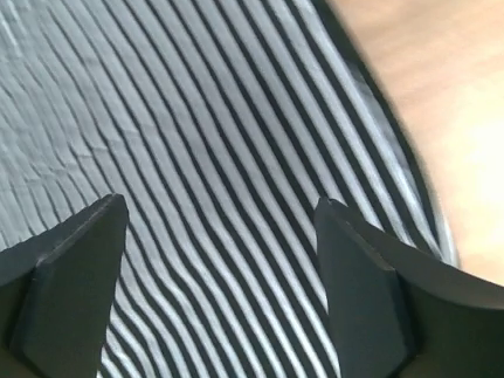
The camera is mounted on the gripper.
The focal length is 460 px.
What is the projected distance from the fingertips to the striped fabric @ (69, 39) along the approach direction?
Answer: That'd be 125 mm.
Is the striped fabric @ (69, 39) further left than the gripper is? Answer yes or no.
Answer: Yes
